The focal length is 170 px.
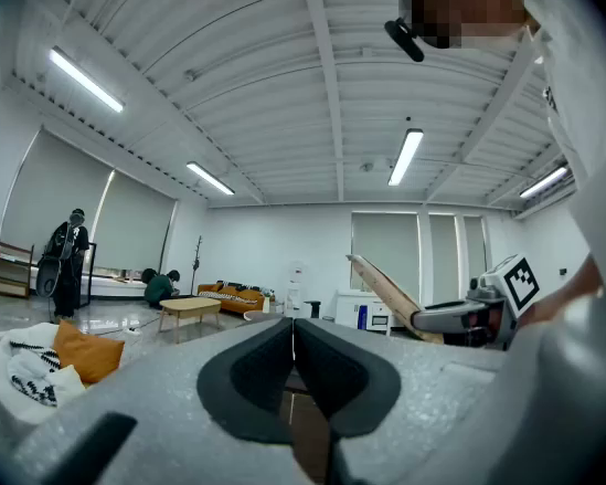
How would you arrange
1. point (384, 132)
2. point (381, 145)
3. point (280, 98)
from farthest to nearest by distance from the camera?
point (381, 145) → point (384, 132) → point (280, 98)

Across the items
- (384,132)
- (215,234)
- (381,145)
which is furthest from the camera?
(215,234)

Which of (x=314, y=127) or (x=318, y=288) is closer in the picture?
(x=314, y=127)

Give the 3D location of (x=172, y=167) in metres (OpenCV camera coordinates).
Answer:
(-2.790, -1.613, 2.816)

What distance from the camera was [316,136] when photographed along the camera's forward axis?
207.9 cm

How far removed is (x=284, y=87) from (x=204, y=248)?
4.410 meters

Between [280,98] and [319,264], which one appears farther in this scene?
[319,264]

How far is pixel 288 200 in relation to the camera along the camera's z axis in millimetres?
3939

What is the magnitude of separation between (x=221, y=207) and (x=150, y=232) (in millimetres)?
2024

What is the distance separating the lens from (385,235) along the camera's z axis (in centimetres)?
354.7

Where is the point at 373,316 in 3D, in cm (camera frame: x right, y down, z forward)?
(126.9, 132.5, 276.8)

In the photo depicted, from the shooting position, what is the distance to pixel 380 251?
3.512 meters

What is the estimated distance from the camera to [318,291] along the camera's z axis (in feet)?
11.651

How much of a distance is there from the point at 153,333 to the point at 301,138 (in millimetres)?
3420

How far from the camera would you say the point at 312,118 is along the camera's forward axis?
178.0 cm

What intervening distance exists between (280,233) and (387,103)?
3.256 metres

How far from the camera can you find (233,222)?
435.2 cm

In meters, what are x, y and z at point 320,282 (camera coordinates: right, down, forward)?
(0.386, 0.864, 3.583)

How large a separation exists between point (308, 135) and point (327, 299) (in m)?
3.084

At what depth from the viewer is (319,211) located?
3908mm

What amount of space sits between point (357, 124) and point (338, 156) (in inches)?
20.60

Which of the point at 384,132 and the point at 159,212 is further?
the point at 159,212

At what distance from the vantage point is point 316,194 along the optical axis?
12.479 ft
